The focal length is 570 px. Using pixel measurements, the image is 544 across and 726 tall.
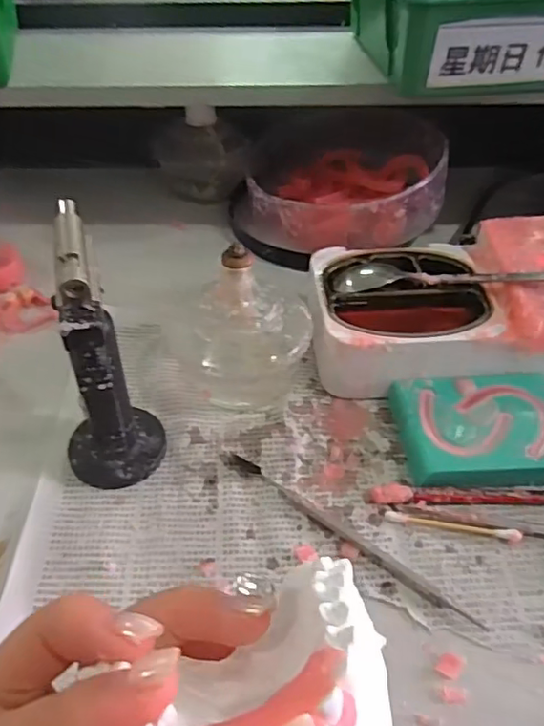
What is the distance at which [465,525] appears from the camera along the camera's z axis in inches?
12.91

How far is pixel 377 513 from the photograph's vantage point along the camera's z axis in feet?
1.092

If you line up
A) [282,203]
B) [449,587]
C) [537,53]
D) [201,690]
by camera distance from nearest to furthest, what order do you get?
[201,690]
[449,587]
[537,53]
[282,203]

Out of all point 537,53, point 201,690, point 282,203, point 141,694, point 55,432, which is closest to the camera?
point 141,694

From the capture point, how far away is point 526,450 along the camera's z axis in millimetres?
345

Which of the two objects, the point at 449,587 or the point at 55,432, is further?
the point at 55,432

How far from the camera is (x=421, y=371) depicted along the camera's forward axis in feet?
1.258

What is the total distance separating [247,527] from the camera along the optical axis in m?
0.325

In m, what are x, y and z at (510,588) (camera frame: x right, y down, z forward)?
(0.125, 0.120, 0.305)

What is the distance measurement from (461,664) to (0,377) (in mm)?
346

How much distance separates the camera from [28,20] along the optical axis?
54.6cm

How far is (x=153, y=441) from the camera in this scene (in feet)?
1.171

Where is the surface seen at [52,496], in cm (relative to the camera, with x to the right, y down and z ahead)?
(-13.1, 7.9, 33.4)

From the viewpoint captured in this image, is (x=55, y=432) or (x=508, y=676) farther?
(x=55, y=432)

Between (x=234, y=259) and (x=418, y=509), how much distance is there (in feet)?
0.592

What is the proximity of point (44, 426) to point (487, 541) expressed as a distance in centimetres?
28.2

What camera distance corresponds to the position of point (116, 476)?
33.9 cm

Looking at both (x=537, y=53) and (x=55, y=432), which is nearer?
(x=55, y=432)

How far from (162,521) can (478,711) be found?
184 millimetres

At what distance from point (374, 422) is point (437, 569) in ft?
0.338

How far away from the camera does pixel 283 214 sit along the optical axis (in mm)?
496

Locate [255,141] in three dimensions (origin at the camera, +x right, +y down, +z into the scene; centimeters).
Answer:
(-1.8, -22.6, 58.9)

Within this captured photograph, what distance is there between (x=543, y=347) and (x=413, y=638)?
20.2 cm
